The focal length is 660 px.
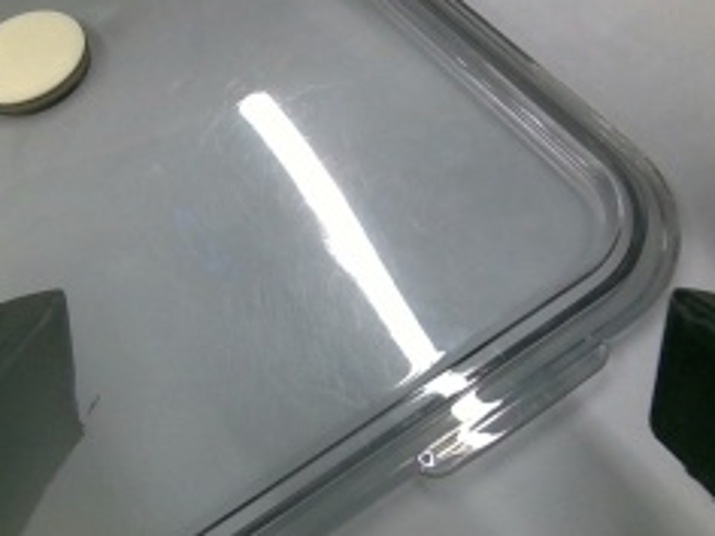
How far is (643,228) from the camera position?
5.48 inches

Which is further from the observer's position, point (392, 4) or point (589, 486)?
point (392, 4)

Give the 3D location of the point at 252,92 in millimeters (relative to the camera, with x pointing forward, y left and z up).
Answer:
(168, 27, 45)

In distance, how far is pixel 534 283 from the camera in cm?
13.6

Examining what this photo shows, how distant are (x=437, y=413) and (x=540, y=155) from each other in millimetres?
64

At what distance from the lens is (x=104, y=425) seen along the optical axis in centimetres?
12.8

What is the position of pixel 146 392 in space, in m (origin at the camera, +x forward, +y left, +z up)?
(0.131, 0.043, -0.025)

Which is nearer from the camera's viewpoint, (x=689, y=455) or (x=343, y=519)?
(x=689, y=455)

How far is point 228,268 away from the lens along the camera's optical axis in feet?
0.470

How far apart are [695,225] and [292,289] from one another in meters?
0.084

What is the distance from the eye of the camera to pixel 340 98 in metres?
0.164

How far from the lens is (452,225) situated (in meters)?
0.144

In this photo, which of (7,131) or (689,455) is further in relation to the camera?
(7,131)

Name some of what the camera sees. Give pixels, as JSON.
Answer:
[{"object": "clear lid", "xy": [165, 261]}]

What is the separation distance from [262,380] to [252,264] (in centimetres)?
2.7

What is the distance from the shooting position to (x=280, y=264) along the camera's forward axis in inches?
5.61

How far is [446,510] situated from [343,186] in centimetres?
7.3

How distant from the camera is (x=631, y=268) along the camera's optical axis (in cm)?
13.5
